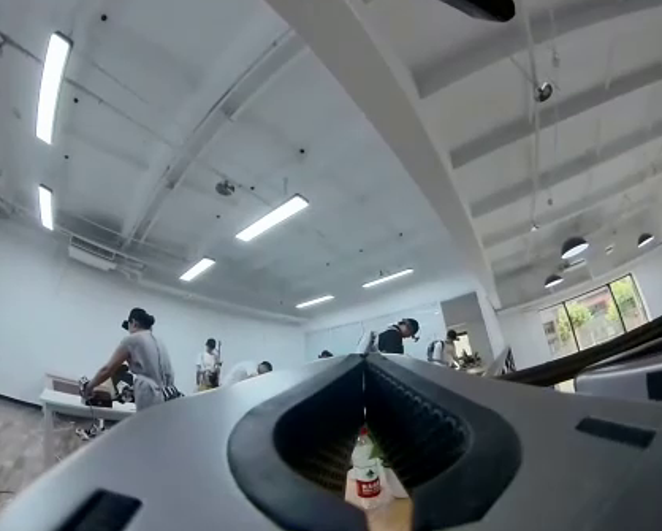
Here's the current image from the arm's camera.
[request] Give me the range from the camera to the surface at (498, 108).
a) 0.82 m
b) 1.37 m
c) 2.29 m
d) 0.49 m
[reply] c) 2.29 m
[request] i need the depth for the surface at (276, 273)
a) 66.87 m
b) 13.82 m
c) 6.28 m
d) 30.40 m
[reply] c) 6.28 m
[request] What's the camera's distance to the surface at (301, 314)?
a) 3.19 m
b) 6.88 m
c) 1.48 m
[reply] b) 6.88 m
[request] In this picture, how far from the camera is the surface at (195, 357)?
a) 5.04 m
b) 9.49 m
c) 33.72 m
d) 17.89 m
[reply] a) 5.04 m
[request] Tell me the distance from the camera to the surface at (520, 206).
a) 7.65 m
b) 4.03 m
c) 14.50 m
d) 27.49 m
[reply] b) 4.03 m
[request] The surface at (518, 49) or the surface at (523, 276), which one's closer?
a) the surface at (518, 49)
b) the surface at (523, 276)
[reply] a) the surface at (518, 49)
